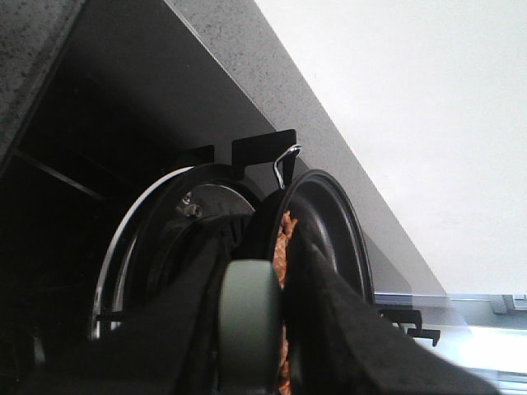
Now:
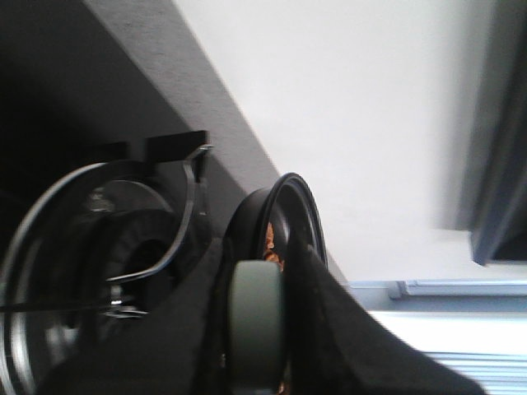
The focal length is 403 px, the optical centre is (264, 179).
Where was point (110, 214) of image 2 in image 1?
[201, 219]
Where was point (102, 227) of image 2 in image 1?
[193, 233]
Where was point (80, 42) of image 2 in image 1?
[165, 45]
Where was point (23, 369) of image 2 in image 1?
hidden
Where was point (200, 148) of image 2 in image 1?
[289, 149]
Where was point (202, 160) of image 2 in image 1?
[291, 161]
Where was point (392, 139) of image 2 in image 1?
[500, 130]
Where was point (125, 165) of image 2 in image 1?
[213, 168]
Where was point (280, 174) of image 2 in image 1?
[367, 176]
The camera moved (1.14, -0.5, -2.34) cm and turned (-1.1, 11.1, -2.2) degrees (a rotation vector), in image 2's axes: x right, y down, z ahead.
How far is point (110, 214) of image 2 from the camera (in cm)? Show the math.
In image 1: (201, 219)
Lens distortion: small
Corrected for the turn = (201, 219) rotated by (1.1, -11.1, 2.2) degrees = (116, 209)
Parallax in x = 116 - 110 = 6 px, too small to triangulate
Depth ≈ 26.0 cm
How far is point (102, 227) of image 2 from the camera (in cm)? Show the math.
In image 1: (193, 233)
Lens distortion: small
Corrected for the turn = (193, 233) rotated by (1.1, -11.1, 2.2) degrees = (107, 223)
Parallax in x = 107 - 102 = 5 px, too small to triangulate
Depth ≈ 24.7 cm
